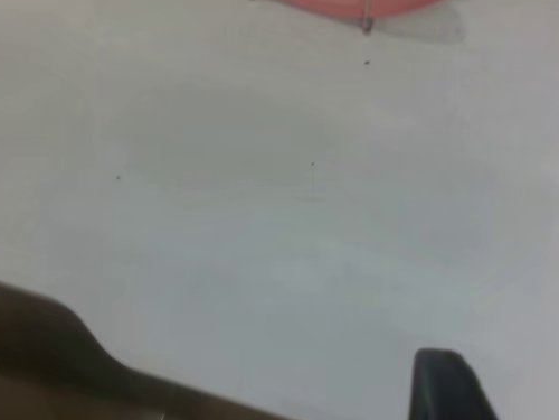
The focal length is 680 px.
Would you say the surface at 523,31 sits under 10in away from the camera?
No.
How far away does the surface at 502,168 sit from the point where this was shot? No need to be exact.
18in.
Compute the depth of the surface at 458,217 in camera coordinates. No need to be exact.
17in.
Roughly how far is the surface at 458,217 from the surface at 502,168 in the actual scene? No need to be exact.
2in.
Depth to the surface at 43,140, please. No need to be exact.
17in.
How far back from the lens is the surface at 265,154? No need to be exact.
18in.
how about the surface at 145,164, is it farther than 8.6in from the camera
Yes.
